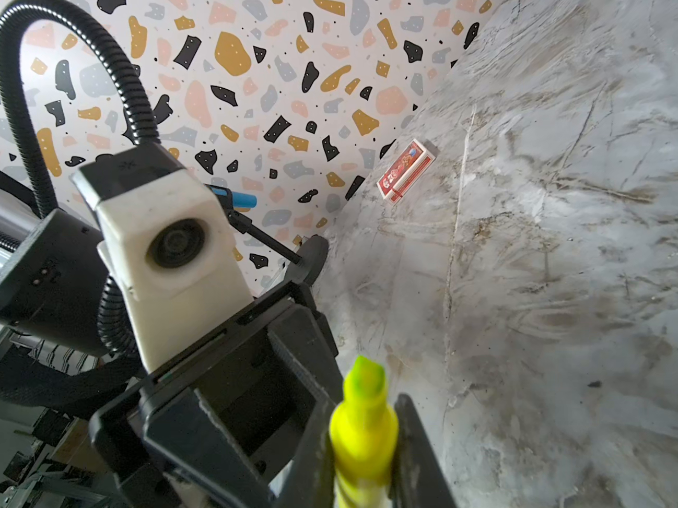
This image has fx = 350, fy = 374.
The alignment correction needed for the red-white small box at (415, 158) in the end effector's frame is 3.1 inches to the right and 2.9 inches down.
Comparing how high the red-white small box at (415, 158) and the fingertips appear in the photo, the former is higher.
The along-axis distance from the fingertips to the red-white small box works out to 16.4 inches.
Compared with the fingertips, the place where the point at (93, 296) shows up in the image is higher.
